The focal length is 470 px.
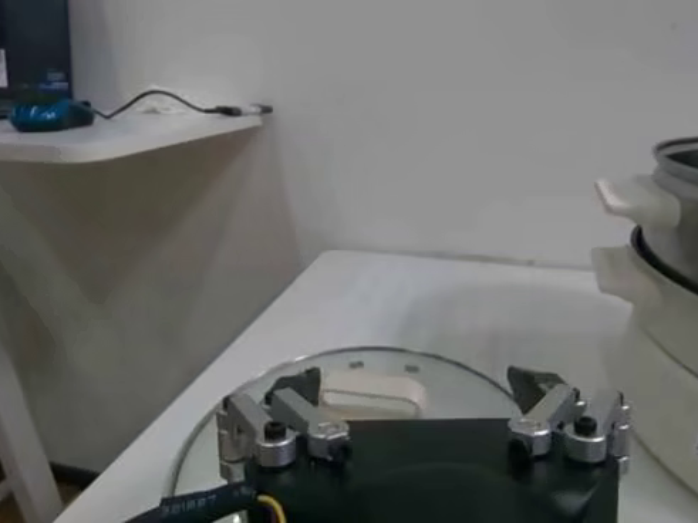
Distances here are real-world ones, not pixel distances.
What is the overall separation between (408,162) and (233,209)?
32.3 cm

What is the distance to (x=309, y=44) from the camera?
690 millimetres

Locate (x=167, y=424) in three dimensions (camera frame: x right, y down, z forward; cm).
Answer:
(-15.3, 13.8, 40.9)

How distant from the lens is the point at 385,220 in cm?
74.5

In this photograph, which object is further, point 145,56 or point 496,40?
point 145,56

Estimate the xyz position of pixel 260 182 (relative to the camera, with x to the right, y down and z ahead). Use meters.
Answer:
(-0.145, -0.131, 0.797)

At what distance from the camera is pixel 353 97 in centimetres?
69.5

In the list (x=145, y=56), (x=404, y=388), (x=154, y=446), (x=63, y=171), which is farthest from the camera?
(x=63, y=171)

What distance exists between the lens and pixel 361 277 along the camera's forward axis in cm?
66.5

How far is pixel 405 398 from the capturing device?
1.044 feet

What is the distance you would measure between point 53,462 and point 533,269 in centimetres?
136.9

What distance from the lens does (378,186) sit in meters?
0.730

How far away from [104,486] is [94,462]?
3.619 feet

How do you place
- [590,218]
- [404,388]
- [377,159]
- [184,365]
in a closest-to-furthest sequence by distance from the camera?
[404,388], [590,218], [377,159], [184,365]

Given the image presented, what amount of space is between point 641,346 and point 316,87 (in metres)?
0.565

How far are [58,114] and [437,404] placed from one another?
50.1cm

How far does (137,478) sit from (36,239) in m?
0.850

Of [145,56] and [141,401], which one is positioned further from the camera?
[141,401]

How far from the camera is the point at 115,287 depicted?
998mm

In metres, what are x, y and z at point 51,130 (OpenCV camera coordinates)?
(-0.321, -0.142, 0.534)

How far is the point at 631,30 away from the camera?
542 millimetres

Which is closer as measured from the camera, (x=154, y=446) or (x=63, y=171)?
(x=154, y=446)

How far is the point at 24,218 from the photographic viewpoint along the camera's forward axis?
3.308 ft
